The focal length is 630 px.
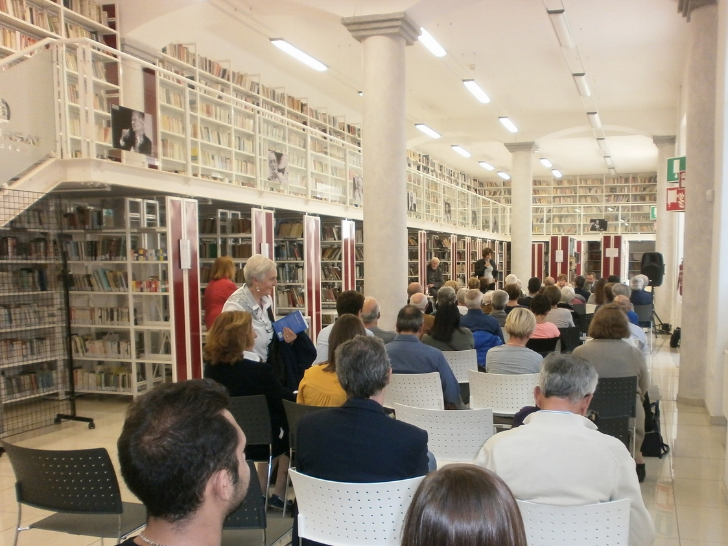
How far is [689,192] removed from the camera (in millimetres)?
6375

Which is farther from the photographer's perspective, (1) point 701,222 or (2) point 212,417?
(1) point 701,222

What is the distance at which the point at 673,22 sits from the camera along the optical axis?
949 cm

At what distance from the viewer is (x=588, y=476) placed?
1.92 m

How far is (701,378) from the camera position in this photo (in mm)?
6429

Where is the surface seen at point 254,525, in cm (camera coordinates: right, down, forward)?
(-42, 97, 242)

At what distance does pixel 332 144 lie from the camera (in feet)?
32.7

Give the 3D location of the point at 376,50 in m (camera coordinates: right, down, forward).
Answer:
(0.15, -2.58, 7.27)

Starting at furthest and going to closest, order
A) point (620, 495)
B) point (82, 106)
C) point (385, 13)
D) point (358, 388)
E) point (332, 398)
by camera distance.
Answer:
point (385, 13), point (82, 106), point (332, 398), point (358, 388), point (620, 495)

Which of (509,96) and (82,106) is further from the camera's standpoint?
(509,96)

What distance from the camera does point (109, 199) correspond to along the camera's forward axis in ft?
23.7

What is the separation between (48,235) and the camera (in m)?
6.72

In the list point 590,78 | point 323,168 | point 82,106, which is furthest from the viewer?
point 590,78

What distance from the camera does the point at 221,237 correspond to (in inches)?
332

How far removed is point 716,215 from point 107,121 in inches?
222

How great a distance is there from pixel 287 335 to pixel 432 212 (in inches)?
434

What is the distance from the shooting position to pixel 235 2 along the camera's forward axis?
915 centimetres

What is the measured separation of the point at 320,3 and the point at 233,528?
6651 millimetres

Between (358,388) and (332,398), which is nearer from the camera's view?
(358,388)

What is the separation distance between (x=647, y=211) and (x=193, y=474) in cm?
2443

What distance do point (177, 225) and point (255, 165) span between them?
184cm

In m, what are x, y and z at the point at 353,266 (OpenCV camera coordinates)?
(-0.17, -0.10, 10.38)

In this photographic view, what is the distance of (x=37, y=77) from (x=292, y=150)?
3.80 meters
